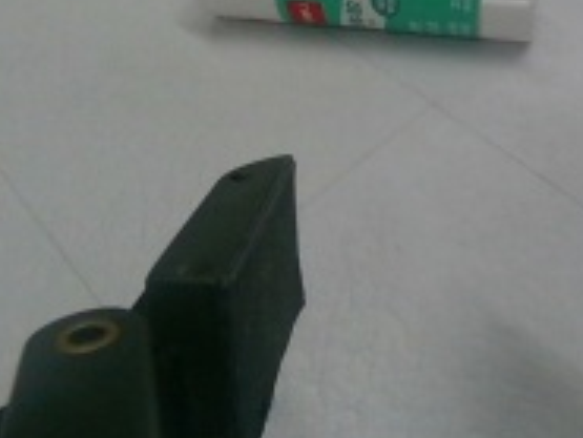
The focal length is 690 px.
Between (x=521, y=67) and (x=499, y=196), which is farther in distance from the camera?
(x=521, y=67)

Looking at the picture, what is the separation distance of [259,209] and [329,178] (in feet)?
0.277

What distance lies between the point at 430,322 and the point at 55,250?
3.56 inches

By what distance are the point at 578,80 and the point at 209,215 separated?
0.409ft

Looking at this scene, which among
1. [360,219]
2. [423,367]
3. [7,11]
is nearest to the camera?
[423,367]

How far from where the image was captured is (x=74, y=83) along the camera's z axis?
0.207 metres

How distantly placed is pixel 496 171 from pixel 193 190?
0.244 feet

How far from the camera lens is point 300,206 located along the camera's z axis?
0.166 m

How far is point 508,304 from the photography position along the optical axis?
0.141 m

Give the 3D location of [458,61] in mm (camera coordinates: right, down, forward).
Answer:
(46, -43, 182)

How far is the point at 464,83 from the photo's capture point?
0.177 meters

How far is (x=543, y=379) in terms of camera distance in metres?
0.131

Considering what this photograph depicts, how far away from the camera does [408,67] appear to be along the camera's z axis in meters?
0.184

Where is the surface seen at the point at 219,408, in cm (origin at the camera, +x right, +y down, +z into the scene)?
(-0.7, 2.0, 7.6)

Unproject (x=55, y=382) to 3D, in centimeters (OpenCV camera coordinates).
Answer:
(-2.0, 1.4, 6.6)

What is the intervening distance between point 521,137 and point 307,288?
0.065m

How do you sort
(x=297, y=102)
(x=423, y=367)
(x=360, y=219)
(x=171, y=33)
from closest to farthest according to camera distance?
(x=423, y=367) < (x=360, y=219) < (x=297, y=102) < (x=171, y=33)

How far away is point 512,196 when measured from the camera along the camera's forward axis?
0.508ft

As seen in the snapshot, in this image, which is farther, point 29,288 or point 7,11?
point 7,11

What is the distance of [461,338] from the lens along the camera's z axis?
0.139 m

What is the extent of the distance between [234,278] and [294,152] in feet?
0.342

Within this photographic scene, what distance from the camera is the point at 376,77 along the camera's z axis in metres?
0.184

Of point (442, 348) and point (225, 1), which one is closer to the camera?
point (442, 348)
